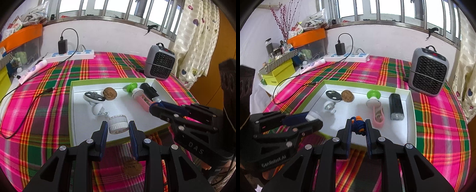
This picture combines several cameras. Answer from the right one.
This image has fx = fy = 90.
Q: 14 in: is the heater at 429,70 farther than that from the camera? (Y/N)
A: N.
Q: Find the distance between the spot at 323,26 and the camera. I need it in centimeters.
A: 43.1 cm.
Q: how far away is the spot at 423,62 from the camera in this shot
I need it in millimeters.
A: 173 mm.
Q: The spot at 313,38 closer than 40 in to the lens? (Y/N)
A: Y.
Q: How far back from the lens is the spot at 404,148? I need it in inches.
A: 2.5 in.
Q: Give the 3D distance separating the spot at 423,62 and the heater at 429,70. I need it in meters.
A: 0.027 m.
